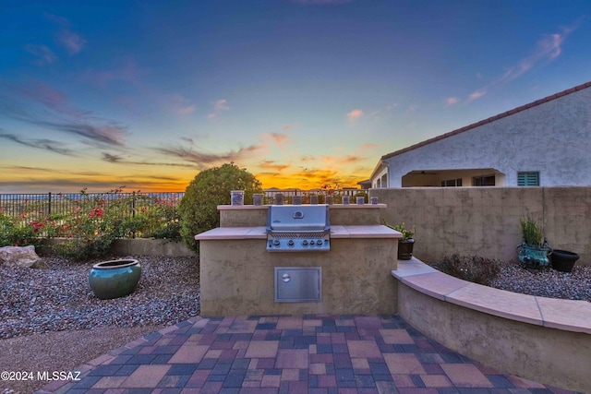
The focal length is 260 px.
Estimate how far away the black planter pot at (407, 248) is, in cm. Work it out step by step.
Opposite edges: (406, 239), (406, 260)
Physical size: about 32.3 cm
Apparent size = 260 - 239 = 21 px
Depth = focal length * physical size / apparent size = 260 * 32.3 / 21 = 399.9 cm
